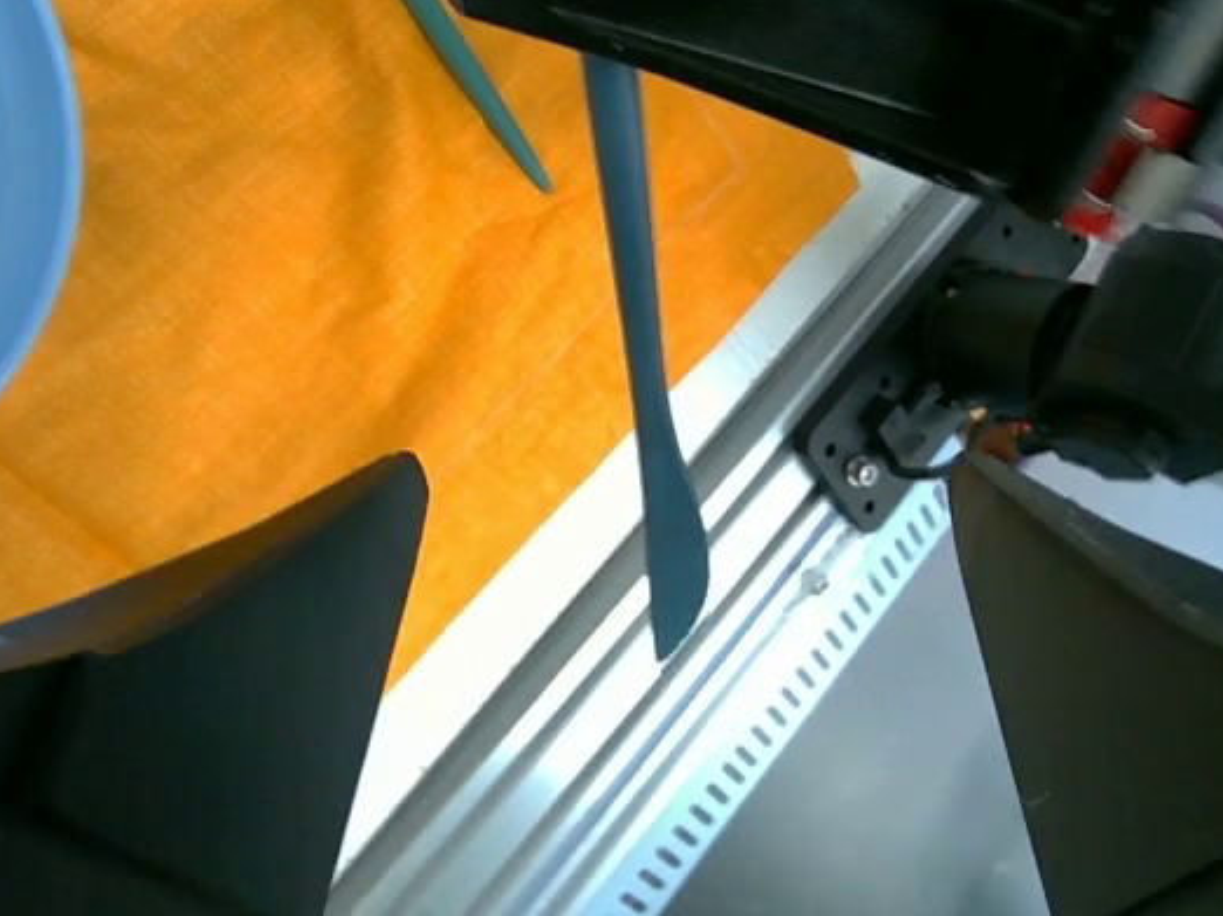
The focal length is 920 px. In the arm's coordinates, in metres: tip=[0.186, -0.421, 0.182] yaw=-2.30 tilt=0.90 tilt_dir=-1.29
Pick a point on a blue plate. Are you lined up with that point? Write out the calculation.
Blue plate: pixel (10, 108)
Spot straight below the gripper: (397, 350)
Error right in the picture ~ -0.090 m
Error up in the picture ~ 0.067 m
Picture right, in the arm's axes = (cos(yaw), sin(yaw)) = (cos(-2.30), sin(-2.30)) = (-0.666, -0.746)
Picture up, in the arm's axes = (-sin(yaw), cos(yaw)) = (0.746, -0.666)
Move = error right * picture right + error up * picture up = -0.090 * (-0.666, -0.746) + 0.067 * (0.746, -0.666) = (0.110, 0.023) m
Target = tip + move = (0.186, -0.421) + (0.110, 0.023) = (0.296, -0.398) m
Distance to move = sqrt(0.110**2 + 0.023**2) = 0.112 m
Lined up (within 0.02 m)? 0.112 >= 0.02, so no
